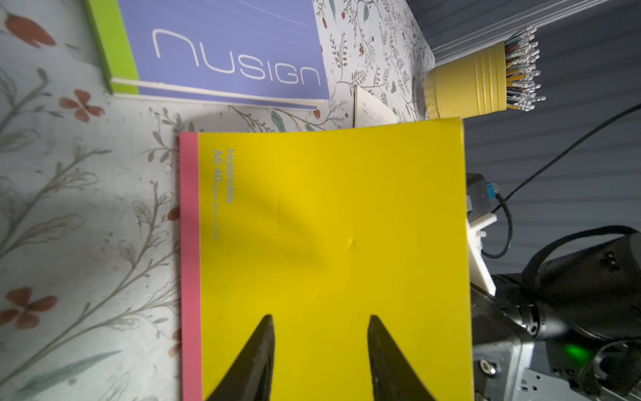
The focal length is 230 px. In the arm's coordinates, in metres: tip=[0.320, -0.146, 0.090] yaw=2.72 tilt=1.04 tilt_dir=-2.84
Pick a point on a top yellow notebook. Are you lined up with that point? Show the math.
Top yellow notebook: at (326, 280)
Spot straight below the gripper: (287, 317)
Gap right in the picture ~ 0.013 m
Gap up in the picture ~ 0.016 m
Picture right, in the arm's axes = (cos(yaw), sin(yaw)) = (cos(2.72), sin(2.72)) = (-0.912, 0.409)
Picture up, in the arm's axes = (-sin(yaw), cos(yaw)) = (-0.409, -0.912)
Move = gap right * picture right + gap up * picture up = 0.013 * (-0.912, 0.409) + 0.016 * (-0.409, -0.912) = (-0.018, -0.009) m
Goal = tip + move = (0.320, -0.146) + (-0.018, -0.009) = (0.302, -0.155) m
Length of the move = sqrt((-0.018)**2 + (-0.009)**2) = 0.02012 m
Lined up (within 0.02 m)? 0.02012 >= 0.02, so no
